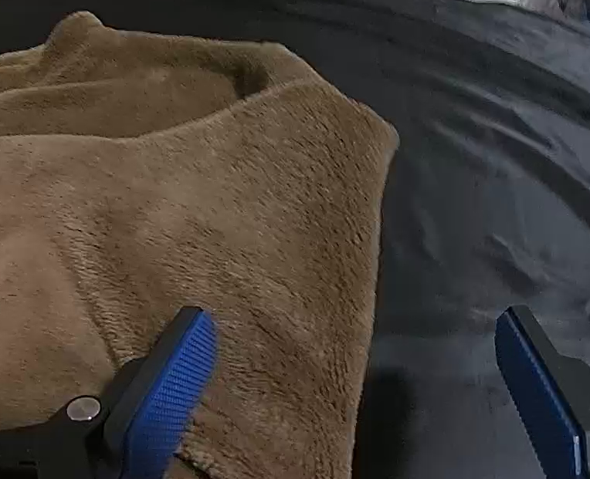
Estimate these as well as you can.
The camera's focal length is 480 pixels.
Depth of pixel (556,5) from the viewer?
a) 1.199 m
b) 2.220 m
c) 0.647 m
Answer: a) 1.199 m
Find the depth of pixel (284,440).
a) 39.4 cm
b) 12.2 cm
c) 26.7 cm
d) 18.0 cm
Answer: b) 12.2 cm
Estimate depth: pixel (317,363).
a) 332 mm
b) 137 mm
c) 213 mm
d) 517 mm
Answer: b) 137 mm
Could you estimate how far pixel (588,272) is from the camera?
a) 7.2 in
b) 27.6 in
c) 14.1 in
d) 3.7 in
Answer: a) 7.2 in
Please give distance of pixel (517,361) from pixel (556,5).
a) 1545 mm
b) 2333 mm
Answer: a) 1545 mm
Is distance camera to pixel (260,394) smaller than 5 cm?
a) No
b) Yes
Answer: a) No
